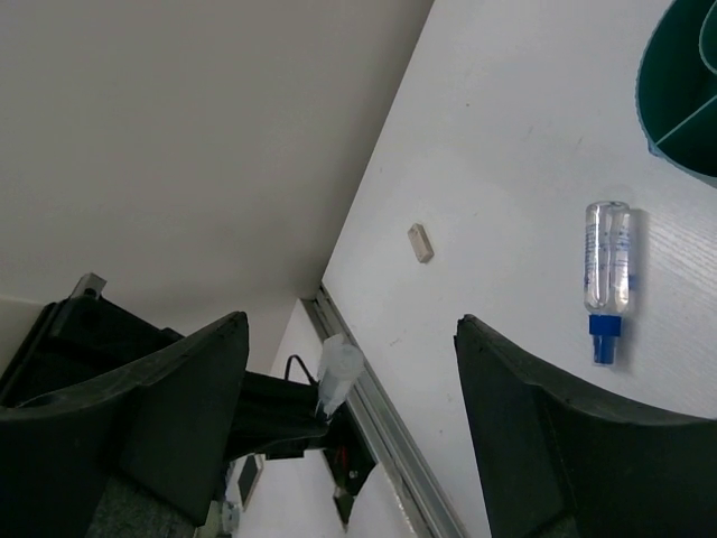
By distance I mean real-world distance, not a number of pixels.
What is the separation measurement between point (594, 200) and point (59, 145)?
0.679 meters

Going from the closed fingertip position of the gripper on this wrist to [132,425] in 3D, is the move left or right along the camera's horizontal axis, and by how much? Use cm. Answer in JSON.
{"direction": "left", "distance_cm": 3.6}

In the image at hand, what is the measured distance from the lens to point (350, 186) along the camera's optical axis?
807 millimetres

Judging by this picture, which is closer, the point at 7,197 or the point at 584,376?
the point at 584,376

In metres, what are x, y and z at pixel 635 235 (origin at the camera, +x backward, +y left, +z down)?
(-0.350, -0.215, -0.024)

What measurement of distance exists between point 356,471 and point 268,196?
46.1 centimetres

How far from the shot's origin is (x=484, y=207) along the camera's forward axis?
49.8 centimetres

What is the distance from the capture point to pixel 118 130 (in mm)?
627

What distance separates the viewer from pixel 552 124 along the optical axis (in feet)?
1.431

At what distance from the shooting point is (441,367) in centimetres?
51.6

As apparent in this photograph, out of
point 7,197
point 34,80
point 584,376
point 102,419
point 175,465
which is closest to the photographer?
point 102,419

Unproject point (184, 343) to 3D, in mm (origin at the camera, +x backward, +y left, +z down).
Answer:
(-113, 47, 20)

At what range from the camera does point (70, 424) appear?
6.2 centimetres

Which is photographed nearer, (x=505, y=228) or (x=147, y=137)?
(x=505, y=228)

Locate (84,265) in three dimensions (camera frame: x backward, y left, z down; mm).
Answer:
(-704, 459, -1)

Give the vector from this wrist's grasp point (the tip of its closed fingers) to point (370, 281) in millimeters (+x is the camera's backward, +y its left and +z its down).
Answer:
(-533, -9, 6)

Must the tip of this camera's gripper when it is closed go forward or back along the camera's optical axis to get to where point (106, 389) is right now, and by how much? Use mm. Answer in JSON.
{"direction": "back", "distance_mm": 66}

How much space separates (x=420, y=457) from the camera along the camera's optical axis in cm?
52.4

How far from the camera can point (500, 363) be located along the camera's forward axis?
0.329ft

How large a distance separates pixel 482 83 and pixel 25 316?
512 millimetres

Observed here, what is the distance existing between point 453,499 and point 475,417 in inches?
16.02

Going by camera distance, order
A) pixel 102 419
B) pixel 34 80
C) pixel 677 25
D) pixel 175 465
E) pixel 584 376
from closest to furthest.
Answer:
pixel 102 419
pixel 175 465
pixel 677 25
pixel 584 376
pixel 34 80

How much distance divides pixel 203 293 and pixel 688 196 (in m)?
0.731

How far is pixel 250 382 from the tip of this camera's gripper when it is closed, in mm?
79

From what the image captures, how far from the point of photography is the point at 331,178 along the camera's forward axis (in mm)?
785

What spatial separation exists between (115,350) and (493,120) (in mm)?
457
